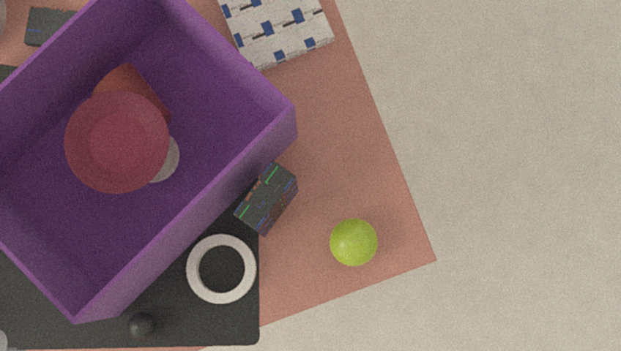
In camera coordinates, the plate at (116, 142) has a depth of 110.4 cm.
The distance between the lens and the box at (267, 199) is 100.9 cm.
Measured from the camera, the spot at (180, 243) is 110.6 cm away.
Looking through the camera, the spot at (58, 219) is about 118.3 cm away.
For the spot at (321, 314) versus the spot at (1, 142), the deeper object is the spot at (321, 314).
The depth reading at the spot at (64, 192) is 118.8 cm.
